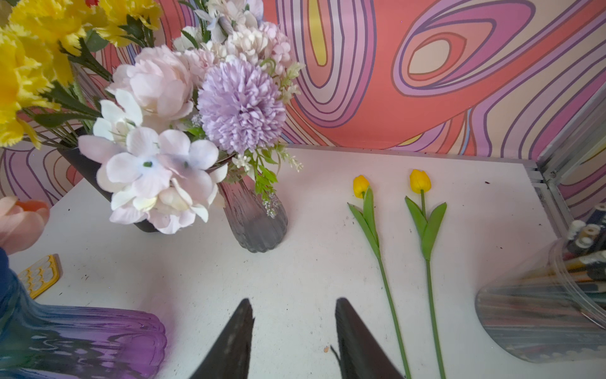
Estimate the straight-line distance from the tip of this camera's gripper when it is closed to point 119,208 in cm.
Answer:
12.6

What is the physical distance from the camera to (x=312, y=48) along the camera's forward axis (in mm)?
426

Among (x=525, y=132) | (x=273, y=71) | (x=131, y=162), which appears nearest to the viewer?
(x=131, y=162)

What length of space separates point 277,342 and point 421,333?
0.656 ft

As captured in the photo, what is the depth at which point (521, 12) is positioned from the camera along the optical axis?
306mm

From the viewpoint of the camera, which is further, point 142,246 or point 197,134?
point 142,246

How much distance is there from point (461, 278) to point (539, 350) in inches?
3.93

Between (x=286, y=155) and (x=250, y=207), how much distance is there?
6.70 inches

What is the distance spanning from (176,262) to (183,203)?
0.349 metres

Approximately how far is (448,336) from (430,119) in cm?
37.0

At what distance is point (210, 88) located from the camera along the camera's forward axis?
14.5 cm

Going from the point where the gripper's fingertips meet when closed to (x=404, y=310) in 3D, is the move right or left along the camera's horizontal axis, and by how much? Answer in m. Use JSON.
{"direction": "right", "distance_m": 0.161}

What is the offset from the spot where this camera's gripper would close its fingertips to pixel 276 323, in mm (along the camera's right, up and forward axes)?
(-26, -141, 230)

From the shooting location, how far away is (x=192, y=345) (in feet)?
1.068

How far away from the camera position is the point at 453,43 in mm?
355

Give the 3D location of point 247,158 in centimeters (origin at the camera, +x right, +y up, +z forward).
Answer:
(-3.3, 2.1, 15.7)

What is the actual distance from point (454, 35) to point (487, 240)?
31.6cm

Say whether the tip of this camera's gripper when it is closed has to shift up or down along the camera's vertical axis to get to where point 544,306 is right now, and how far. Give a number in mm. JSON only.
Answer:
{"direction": "down", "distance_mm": 51}

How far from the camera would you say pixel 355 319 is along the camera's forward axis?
0.078 m

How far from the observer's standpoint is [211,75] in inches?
5.65

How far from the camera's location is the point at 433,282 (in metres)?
0.322

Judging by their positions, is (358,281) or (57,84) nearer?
(57,84)

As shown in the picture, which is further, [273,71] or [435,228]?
[435,228]

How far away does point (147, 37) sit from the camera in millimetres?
255

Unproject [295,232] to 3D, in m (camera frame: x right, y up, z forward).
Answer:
(0.005, -0.079, 0.415)

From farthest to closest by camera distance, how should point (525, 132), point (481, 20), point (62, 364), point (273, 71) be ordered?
point (525, 132) > point (481, 20) > point (62, 364) > point (273, 71)

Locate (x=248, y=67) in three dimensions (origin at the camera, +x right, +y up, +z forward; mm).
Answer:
(-30, 78, 147)
